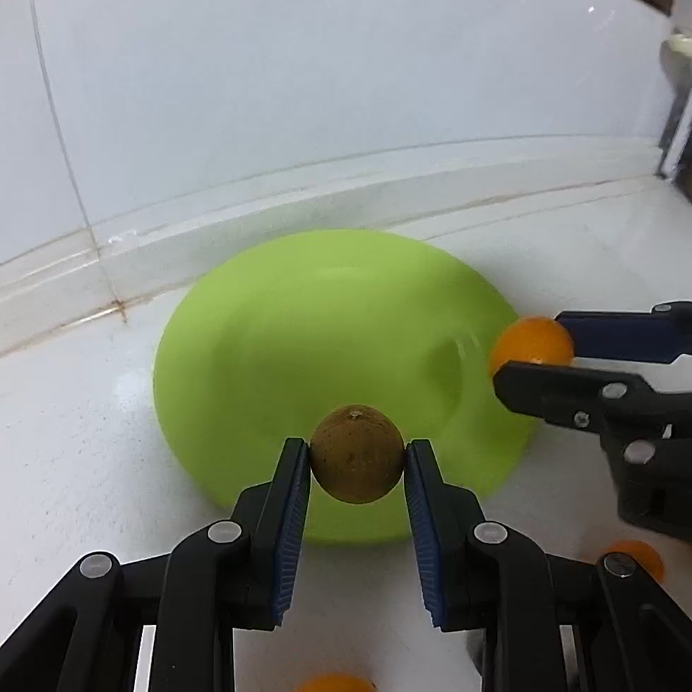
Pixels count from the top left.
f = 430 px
<question>If I add a logo on one half, which half keeps it off the orange fruit at (x=544, y=342), right or left?</question>
<answer>Left.</answer>
<question>Suppose the frame were flipped horizontally; would the orange fruit at (x=544, y=342) then be rightward of the dull brown fruit at (x=355, y=443)?</question>
<answer>No.</answer>
